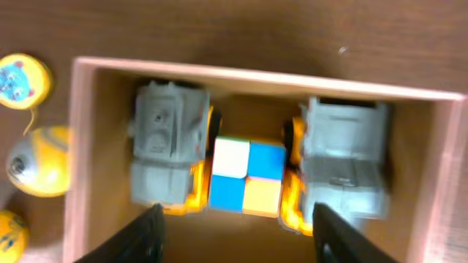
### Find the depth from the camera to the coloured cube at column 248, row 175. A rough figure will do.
about 0.17 meters

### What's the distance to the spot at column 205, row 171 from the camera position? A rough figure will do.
about 0.18 meters

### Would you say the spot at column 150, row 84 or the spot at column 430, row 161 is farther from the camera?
the spot at column 150, row 84

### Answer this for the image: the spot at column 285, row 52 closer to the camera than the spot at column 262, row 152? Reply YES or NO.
NO

